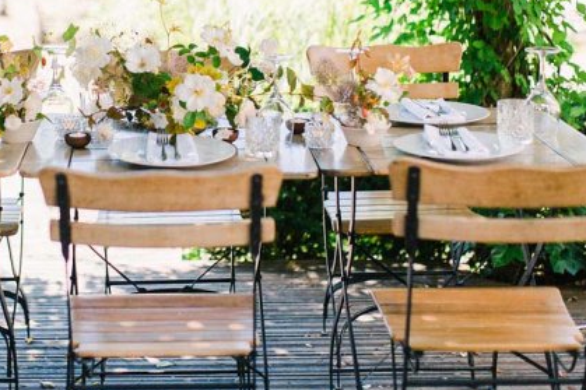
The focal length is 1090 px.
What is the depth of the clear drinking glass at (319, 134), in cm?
328.7
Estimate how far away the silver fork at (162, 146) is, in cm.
324.8
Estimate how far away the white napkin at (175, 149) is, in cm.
319.1
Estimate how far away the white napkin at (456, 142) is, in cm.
321.9
